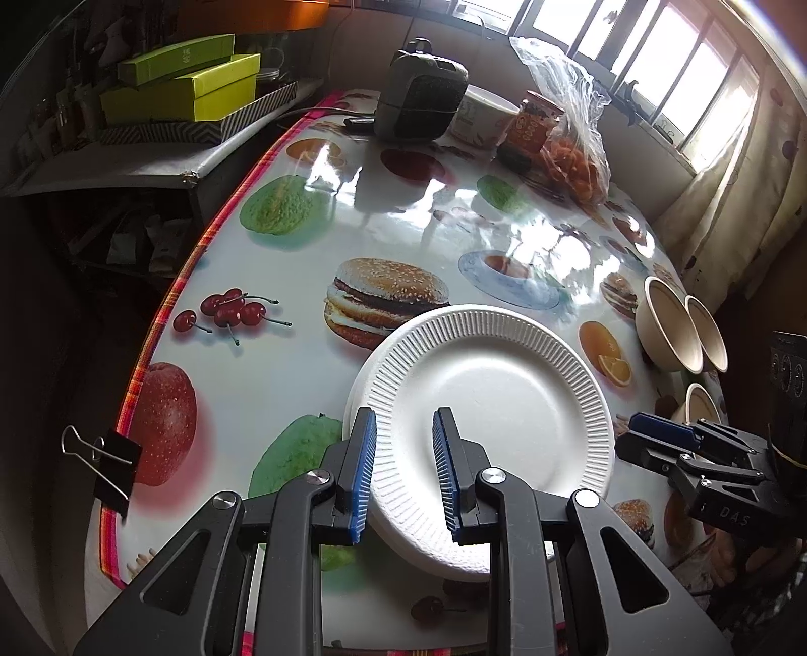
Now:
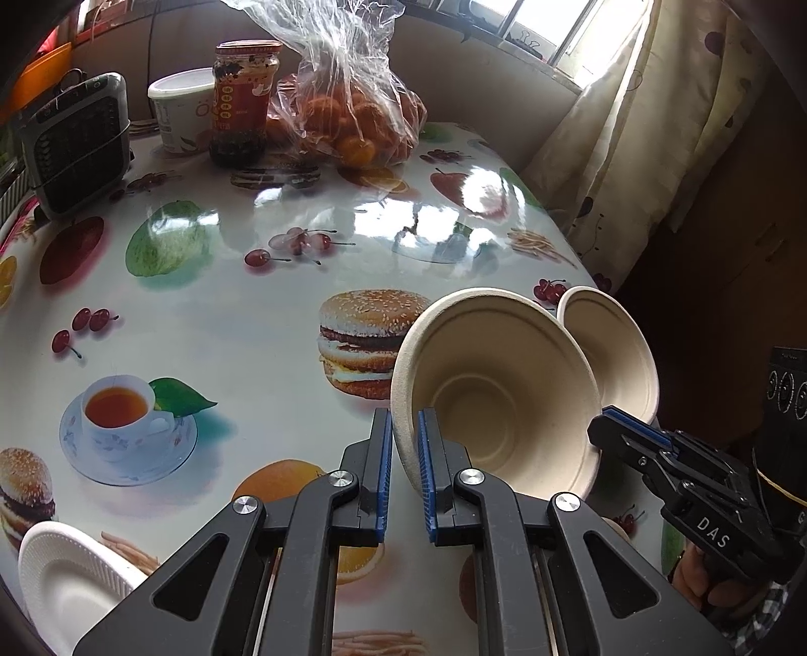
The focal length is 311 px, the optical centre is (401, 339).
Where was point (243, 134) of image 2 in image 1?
[528, 154]
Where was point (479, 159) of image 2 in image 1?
[632, 214]
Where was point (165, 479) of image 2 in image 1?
[546, 309]
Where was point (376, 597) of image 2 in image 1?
[630, 400]
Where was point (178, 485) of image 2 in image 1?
[553, 314]
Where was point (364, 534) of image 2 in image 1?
on the gripper
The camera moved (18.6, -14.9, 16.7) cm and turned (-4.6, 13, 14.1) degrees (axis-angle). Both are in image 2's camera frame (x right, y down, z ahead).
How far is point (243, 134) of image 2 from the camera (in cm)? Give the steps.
Same point in image 1: (528, 154)
Lens distortion: too large to triangulate
Depth by eye ≈ 22.9 cm
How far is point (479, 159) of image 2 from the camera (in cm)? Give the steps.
Same point in image 1: (632, 214)
Lens distortion: too large to triangulate
Depth by eye ≈ 40.1 cm
